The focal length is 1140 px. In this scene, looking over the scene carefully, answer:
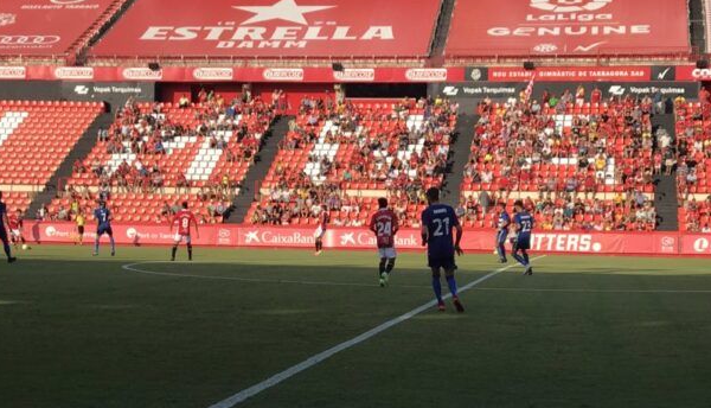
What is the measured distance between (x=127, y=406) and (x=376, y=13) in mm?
58551

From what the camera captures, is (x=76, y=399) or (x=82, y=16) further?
(x=82, y=16)

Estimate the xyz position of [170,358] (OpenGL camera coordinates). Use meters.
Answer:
(-2.00, -1.67, -12.33)

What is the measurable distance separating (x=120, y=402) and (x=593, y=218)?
41.0m

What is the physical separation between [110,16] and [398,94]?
18.8 metres

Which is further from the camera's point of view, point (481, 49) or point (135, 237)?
point (481, 49)

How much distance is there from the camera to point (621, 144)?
53994mm

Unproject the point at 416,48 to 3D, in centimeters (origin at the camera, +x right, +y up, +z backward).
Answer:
(334, 854, -6257)

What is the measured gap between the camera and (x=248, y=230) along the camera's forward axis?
162ft

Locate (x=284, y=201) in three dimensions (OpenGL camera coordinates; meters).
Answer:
(-3.23, 0.14, -52.40)

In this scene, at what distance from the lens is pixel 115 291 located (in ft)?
71.7

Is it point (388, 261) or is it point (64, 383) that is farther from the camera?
point (388, 261)

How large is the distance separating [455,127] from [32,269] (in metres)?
32.8

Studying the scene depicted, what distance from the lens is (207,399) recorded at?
385 inches

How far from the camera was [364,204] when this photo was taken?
51.4 metres

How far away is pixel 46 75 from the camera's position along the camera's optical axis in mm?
63537

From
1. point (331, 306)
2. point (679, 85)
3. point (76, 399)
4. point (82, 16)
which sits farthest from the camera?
point (82, 16)

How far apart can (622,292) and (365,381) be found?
13.5 meters

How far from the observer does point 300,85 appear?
64291 millimetres

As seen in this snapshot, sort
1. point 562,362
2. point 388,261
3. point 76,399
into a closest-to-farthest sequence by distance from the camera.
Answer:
point 76,399
point 562,362
point 388,261

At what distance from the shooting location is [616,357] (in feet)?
42.3

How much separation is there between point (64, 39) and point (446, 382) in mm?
59077

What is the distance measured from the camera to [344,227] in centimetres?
4838
